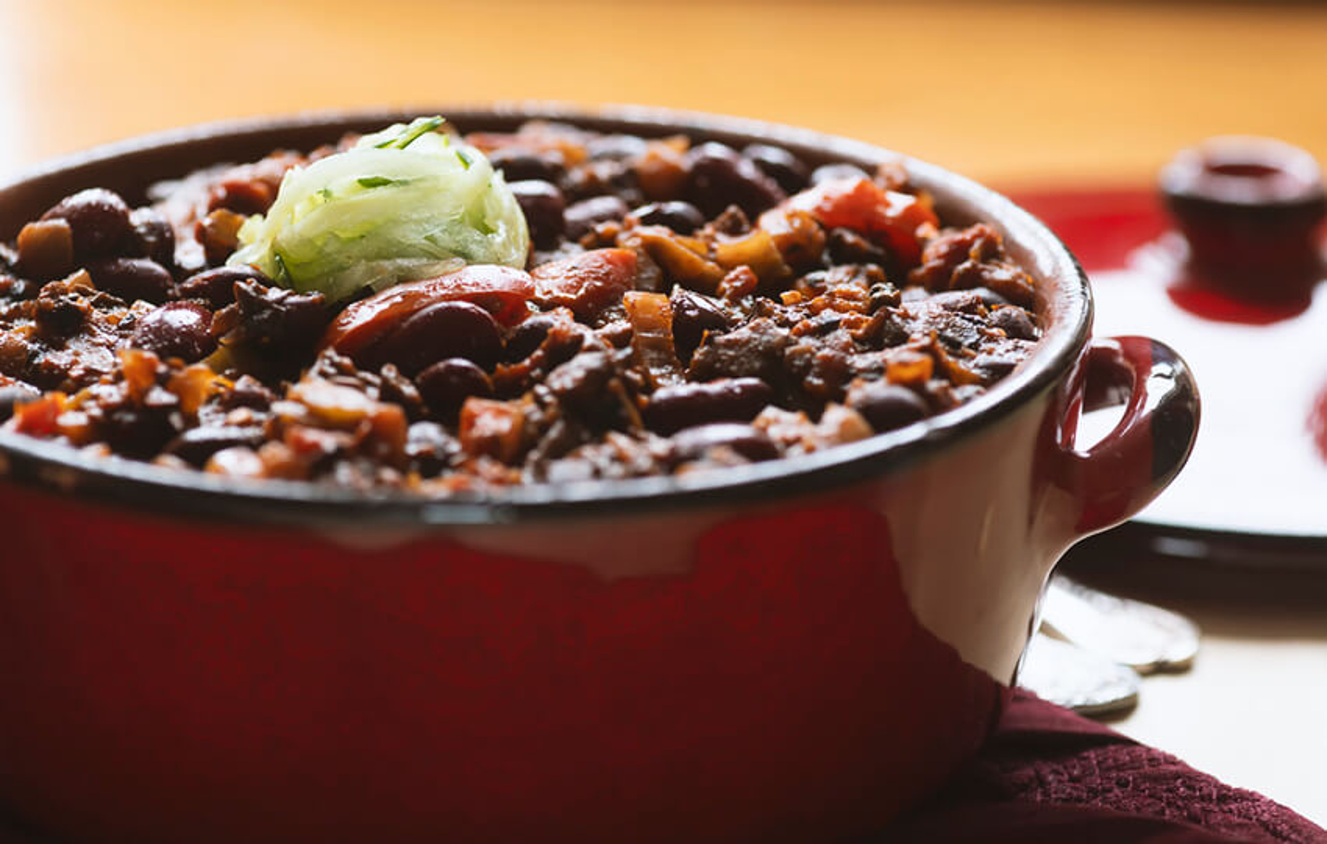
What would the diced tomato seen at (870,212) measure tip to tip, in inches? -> roughly 0.9 in
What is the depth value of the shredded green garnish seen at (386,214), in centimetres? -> roughly 32.5 cm
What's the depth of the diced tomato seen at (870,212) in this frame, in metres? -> roughly 0.353 m
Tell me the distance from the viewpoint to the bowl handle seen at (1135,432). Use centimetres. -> roughly 30.6 cm
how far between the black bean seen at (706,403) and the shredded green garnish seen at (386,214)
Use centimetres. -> roughly 6.1 cm
